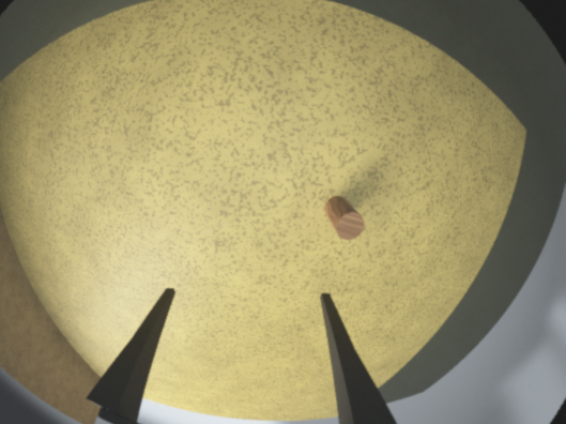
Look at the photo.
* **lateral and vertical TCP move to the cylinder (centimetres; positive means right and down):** [7, -4]
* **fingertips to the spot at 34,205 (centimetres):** 35
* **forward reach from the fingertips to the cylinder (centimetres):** 4
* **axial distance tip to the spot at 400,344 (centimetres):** 7
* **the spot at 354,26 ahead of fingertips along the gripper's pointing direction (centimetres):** 9
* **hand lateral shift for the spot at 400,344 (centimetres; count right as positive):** 27
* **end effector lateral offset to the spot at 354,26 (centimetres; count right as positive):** 9
